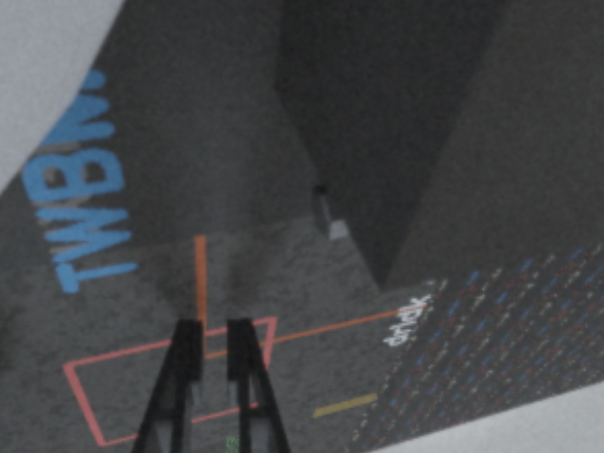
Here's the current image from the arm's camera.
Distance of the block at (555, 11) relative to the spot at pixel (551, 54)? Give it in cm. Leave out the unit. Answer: 0.4
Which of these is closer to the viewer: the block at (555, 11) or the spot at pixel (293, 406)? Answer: block at (555, 11)
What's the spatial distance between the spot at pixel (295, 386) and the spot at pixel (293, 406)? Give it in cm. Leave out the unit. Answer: 1.9
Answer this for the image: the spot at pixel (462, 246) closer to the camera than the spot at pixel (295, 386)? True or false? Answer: true
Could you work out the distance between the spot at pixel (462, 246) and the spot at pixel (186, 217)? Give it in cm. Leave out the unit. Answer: 5.5
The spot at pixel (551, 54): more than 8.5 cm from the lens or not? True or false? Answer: false
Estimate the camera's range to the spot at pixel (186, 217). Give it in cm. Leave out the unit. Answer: 9.3
